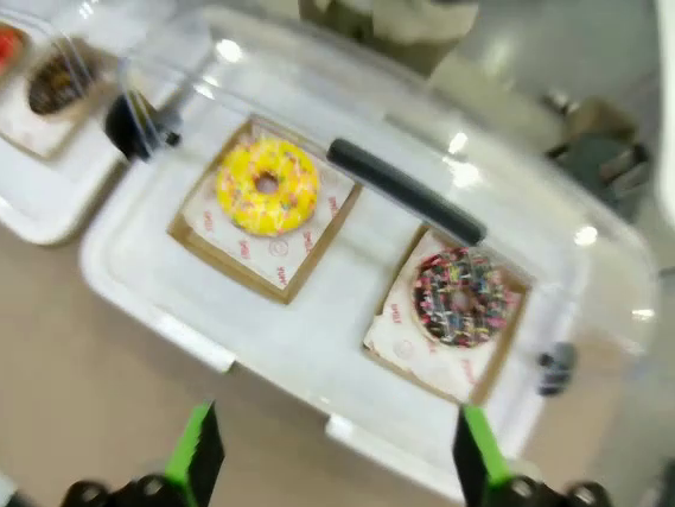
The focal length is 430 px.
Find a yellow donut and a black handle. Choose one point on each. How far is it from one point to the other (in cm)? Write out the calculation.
Yellow donut: pixel (275, 210), depth ≈ 37.4 cm
Black handle: pixel (400, 187), depth ≈ 21.1 cm
Gap across the image ≈ 8.1 cm
Depth gap = 37.4 − 21.1 = 16.3 cm
Straight-line distance = √(gap across the image² + depth gap²) = √(8.1² + 16.3²) = 18.2 cm
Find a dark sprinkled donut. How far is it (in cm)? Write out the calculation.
Position in the image: (457, 291)
Edges: (444, 250), (475, 345)
Span in pixels = √((475 − 444)² + (345 − 250)²) = 100 px
True span ≈ 9.1 cm
Depth = focal length × true span ÷ span in pixels = 430 × 9.1 ÷ 100 = 39.1 cm
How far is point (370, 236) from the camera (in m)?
0.408
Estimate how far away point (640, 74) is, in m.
1.373
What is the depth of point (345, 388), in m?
0.383
